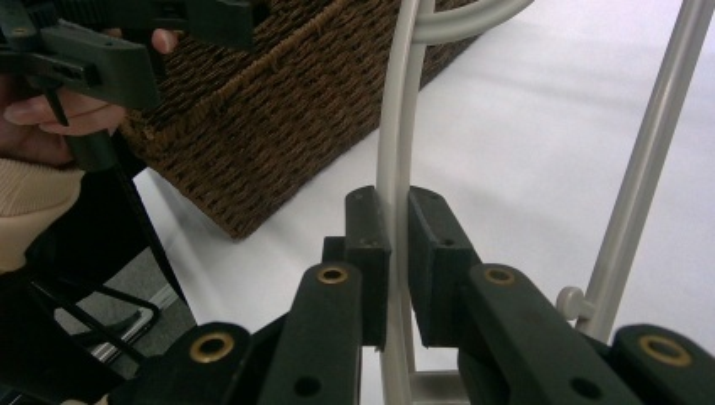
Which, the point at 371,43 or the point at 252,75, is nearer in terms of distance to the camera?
the point at 252,75

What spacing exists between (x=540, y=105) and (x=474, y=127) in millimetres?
54

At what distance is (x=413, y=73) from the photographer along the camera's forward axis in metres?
0.084

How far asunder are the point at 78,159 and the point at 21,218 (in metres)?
0.068

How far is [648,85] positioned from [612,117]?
1.53 inches

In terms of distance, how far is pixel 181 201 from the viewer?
1.352ft

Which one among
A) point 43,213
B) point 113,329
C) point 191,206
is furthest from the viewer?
point 113,329

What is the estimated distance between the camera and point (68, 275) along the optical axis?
101.8 cm

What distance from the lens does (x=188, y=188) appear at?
289 mm

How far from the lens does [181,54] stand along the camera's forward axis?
0.459 m

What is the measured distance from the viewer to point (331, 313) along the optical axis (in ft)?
0.197

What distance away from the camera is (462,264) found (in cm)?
7.3

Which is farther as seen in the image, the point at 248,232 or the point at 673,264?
the point at 248,232

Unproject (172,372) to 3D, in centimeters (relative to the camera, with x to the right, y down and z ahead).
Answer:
(-2.6, 2.4, 5.1)

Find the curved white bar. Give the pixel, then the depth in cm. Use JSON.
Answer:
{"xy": [393, 152], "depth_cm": 8.2}

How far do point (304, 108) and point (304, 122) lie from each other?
0.011m

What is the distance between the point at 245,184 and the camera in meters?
0.315

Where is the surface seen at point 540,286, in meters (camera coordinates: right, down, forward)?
(0.109, 0.050, 0.217)
